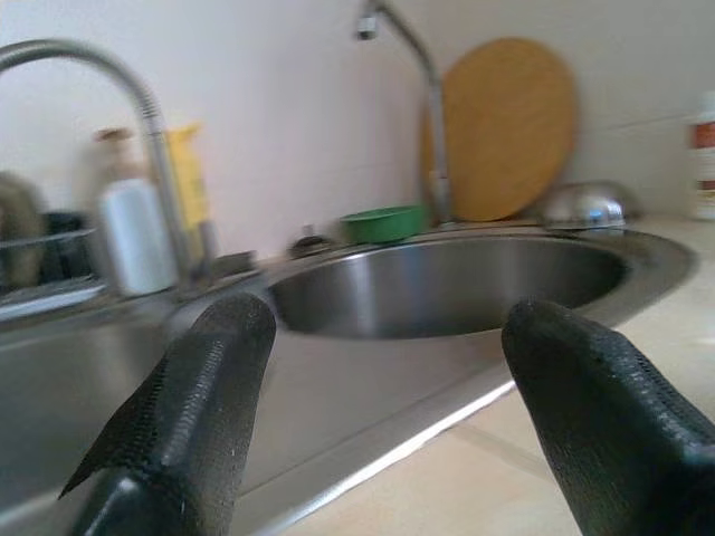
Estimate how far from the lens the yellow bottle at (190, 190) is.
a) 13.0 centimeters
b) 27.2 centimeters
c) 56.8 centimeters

c)

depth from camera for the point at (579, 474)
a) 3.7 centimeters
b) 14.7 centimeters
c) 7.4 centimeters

c)

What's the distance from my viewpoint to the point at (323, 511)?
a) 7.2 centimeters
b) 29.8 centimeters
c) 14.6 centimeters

c)

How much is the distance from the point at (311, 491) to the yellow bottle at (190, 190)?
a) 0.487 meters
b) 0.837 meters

a)

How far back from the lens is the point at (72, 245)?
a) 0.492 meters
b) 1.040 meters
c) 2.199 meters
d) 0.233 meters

a)

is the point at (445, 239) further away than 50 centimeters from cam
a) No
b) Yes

b)

